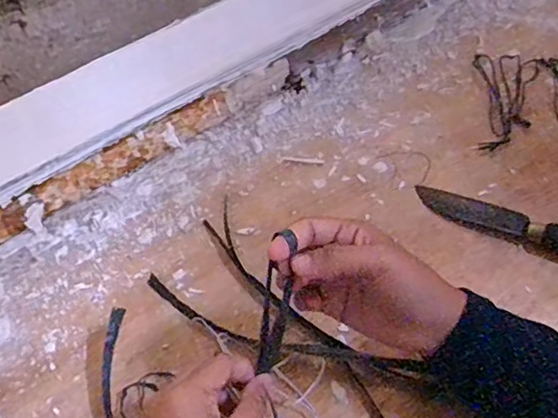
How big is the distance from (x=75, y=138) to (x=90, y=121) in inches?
0.90

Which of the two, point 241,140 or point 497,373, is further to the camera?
point 241,140

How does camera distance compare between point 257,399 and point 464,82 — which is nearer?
point 257,399

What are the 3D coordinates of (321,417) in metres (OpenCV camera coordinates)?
(0.032, 0.156, 0.422)

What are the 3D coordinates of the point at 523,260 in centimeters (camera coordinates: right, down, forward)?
(21.3, 4.5, 48.4)

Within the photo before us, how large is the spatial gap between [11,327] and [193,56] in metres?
0.307

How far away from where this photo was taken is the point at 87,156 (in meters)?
0.546

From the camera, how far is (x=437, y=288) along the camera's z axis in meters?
0.350

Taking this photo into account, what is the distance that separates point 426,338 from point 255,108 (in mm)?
361

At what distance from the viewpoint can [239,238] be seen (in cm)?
52.9

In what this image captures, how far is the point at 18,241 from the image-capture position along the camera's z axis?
1.804 feet

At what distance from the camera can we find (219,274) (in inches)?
20.06

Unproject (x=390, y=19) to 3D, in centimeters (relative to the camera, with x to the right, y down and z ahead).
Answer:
(14.0, -23.8, 70.0)

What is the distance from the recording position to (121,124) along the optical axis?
55.8cm

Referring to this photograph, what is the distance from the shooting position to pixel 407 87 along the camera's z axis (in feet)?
2.088

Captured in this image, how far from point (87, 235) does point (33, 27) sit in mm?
1884

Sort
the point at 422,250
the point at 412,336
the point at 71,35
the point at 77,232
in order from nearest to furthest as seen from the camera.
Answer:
the point at 412,336, the point at 422,250, the point at 77,232, the point at 71,35

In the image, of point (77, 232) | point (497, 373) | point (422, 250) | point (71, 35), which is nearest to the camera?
point (497, 373)

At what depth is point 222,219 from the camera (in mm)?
546

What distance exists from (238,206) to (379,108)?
197mm

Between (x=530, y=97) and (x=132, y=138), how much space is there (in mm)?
422

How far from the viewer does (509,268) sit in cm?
47.7

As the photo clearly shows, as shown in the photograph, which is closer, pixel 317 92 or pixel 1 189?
pixel 1 189
